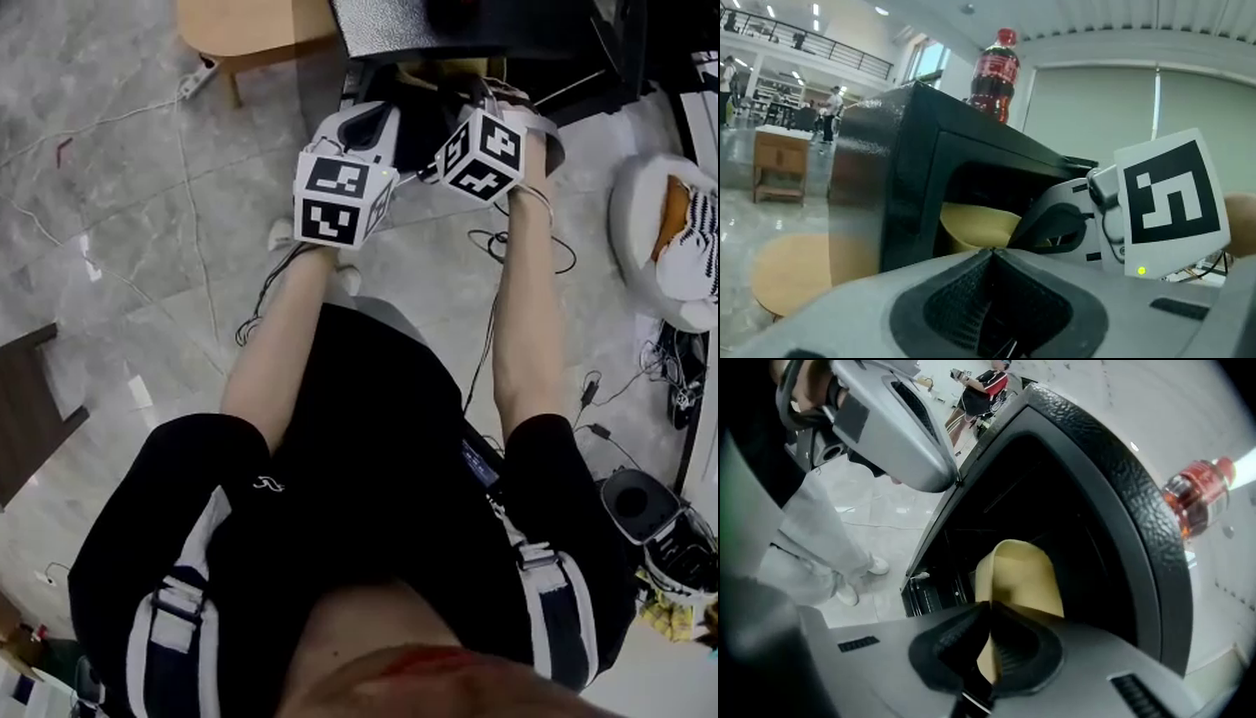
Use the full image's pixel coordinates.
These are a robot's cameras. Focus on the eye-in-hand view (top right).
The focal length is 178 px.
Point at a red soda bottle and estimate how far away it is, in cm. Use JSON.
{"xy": [997, 74], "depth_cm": 21.6}
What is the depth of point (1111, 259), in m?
0.117
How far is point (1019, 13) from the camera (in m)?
1.910
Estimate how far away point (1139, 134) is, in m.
1.653
